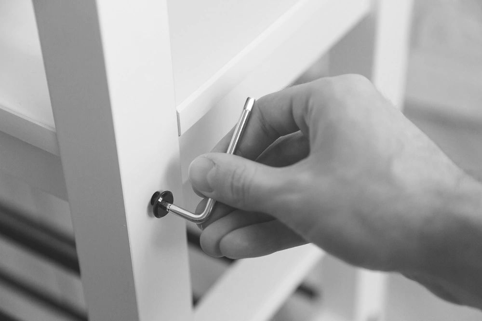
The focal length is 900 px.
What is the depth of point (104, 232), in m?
0.415
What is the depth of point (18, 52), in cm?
44.5
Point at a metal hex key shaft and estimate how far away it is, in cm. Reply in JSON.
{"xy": [167, 196], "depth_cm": 42.3}
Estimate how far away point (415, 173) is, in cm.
41.5
